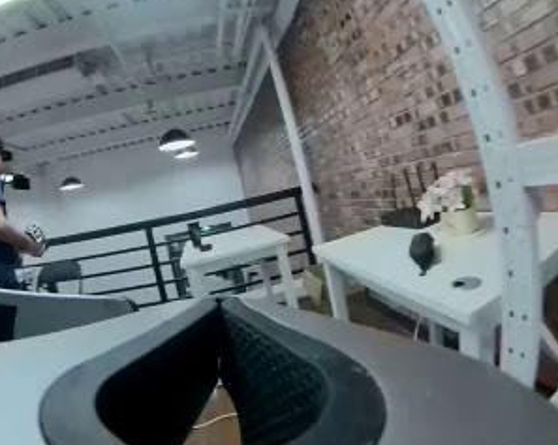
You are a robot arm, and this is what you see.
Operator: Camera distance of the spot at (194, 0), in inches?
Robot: It's roughly 81.6 inches from the lens.
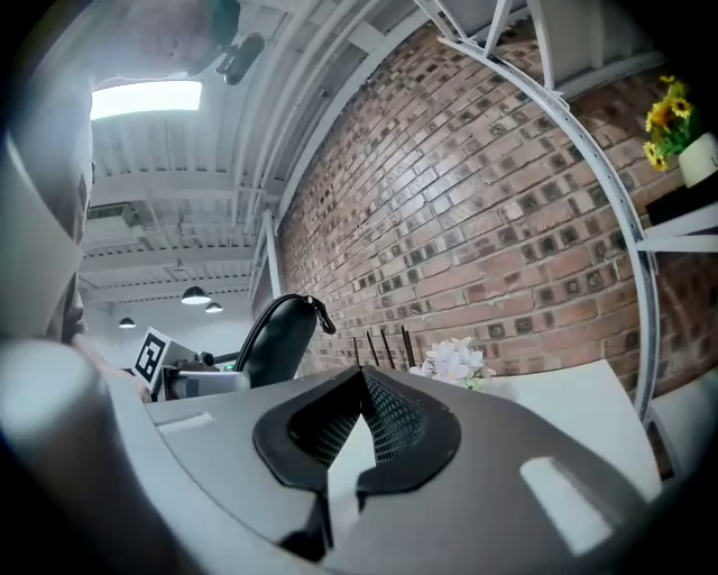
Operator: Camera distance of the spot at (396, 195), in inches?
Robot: It's roughly 25.2 inches from the lens.
